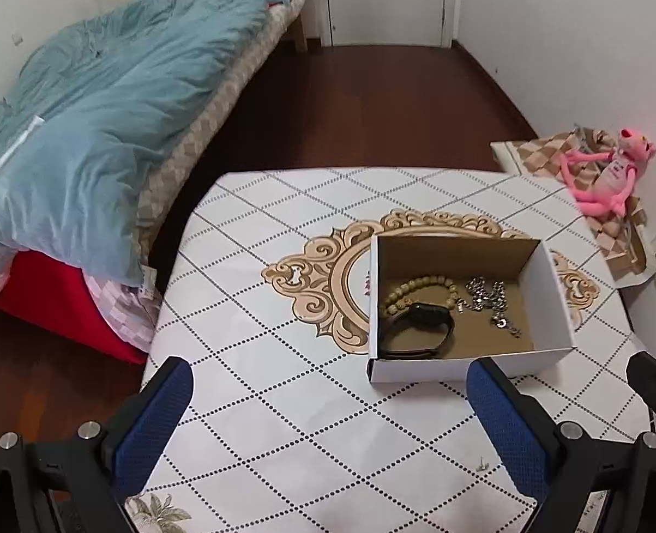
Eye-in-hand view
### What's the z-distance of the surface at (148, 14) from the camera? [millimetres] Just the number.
1168

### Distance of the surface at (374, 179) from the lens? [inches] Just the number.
18

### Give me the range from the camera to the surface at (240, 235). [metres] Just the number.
0.41

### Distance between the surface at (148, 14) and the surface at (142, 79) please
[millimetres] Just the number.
1298

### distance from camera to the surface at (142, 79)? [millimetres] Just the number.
489

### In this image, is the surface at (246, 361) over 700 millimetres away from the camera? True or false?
false

